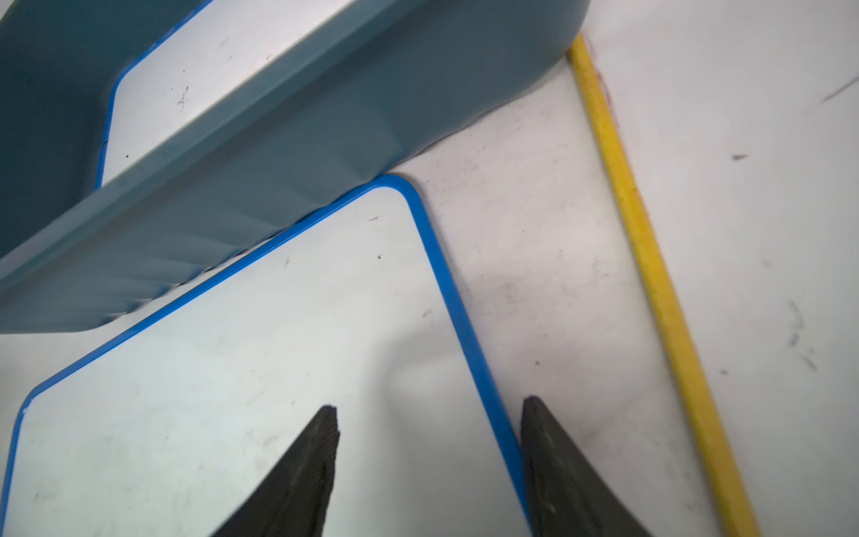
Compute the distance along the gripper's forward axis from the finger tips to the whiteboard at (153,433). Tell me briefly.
Approx. 0.036 m.
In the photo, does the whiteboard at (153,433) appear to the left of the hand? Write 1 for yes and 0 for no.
1
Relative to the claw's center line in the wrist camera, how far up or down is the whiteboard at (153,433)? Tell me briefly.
0.054 m down relative to the gripper axis.
